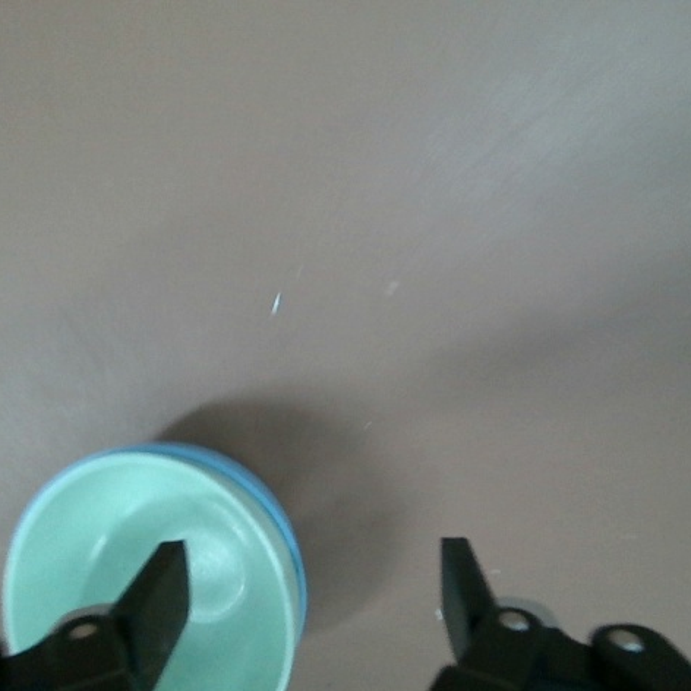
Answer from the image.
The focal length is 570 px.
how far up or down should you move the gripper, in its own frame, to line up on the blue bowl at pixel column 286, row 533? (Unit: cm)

3.0 centimeters down

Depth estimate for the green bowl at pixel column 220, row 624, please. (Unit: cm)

27.9 centimeters

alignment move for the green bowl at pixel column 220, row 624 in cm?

5.4 centimeters to the left, 8.7 centimeters down

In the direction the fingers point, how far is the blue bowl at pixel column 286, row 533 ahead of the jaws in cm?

8.4 centimeters

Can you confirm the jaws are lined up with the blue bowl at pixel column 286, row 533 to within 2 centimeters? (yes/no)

No

